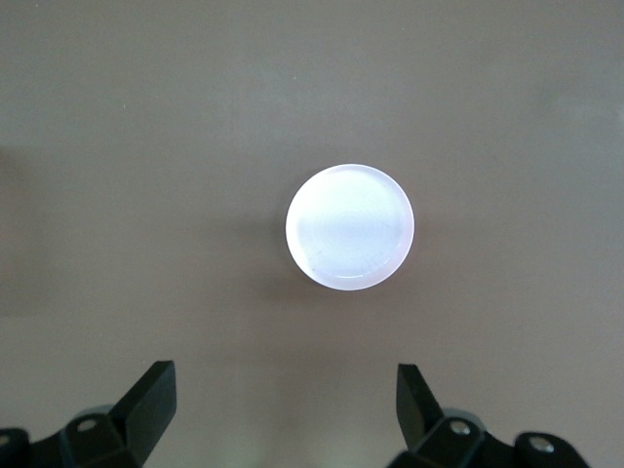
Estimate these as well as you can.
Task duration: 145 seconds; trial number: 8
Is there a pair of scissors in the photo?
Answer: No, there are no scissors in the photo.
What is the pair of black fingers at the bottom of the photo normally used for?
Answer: They are used for gripping and holding objects.
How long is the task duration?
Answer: The task duration is 145 seconds.
From the camera, how far is the spot at (275,146)?
Answer: 537 mm.
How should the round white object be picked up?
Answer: Gently, by opposite edges.
